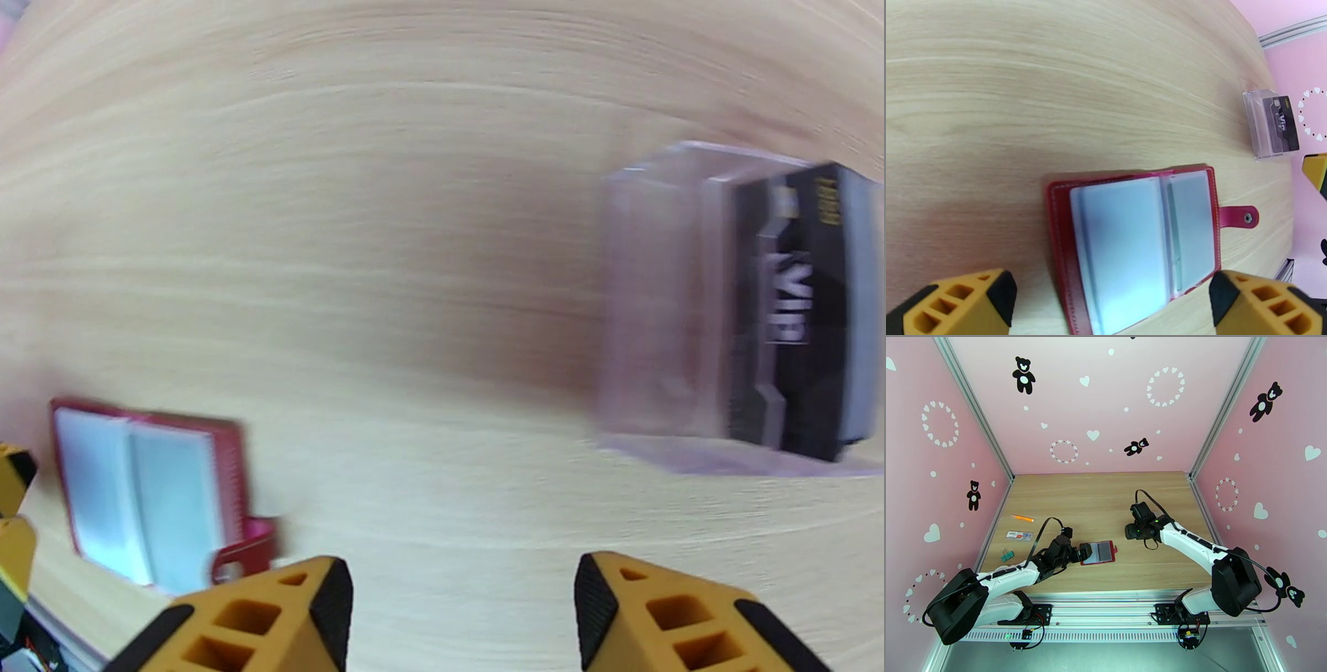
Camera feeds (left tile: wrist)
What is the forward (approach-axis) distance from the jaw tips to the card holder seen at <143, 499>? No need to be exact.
7 cm.

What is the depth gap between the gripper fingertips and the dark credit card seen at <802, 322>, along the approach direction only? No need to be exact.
5 cm.

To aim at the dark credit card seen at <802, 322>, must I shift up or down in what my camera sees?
Up.

